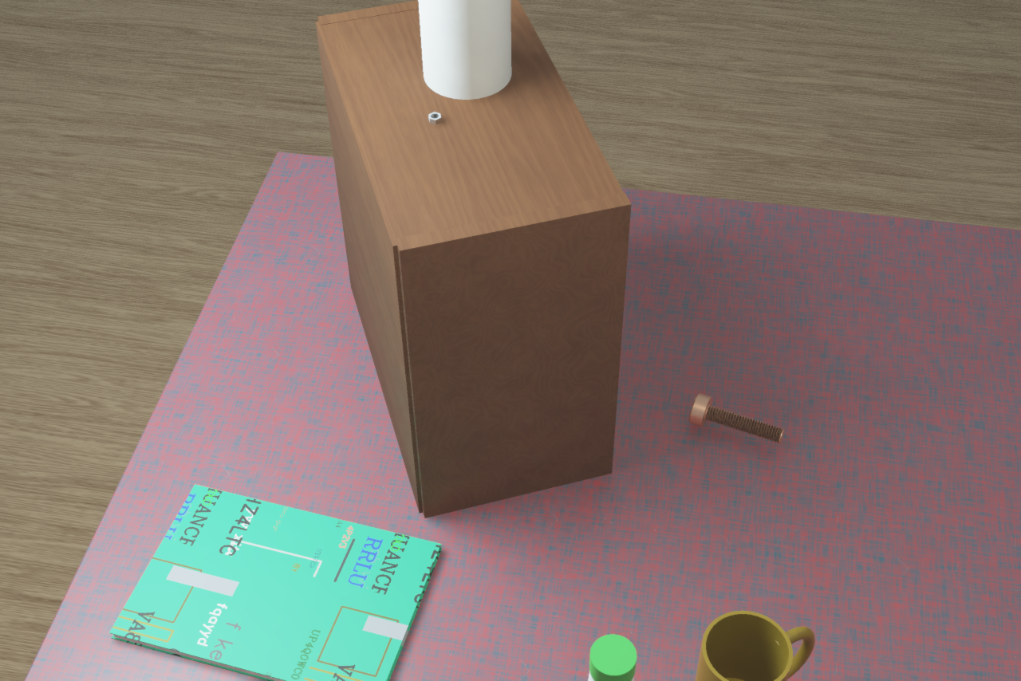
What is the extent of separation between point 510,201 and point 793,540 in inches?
16.63

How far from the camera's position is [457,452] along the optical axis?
3.818 feet

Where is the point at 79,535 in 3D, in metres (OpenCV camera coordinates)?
(-0.682, 0.308, 2.105)

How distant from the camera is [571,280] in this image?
1.053 m

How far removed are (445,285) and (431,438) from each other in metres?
0.177

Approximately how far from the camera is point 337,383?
133.4 centimetres

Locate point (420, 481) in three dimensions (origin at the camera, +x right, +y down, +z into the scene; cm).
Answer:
(-8.0, 12.5, 118.2)

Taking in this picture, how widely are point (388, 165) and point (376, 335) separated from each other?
24.7cm

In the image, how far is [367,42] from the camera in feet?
3.834

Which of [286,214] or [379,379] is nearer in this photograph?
[379,379]

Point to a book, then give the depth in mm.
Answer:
[278,592], 1153 mm

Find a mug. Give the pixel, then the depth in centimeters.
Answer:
[751, 649], 106.0 centimeters

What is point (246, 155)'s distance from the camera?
277.1 centimetres

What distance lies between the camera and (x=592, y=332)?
43.46 inches

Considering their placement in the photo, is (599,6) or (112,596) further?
(599,6)

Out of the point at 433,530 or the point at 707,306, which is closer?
the point at 433,530

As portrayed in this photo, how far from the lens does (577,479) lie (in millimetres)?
1242

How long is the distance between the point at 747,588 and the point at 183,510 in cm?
51.1

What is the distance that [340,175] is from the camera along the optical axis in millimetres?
1267
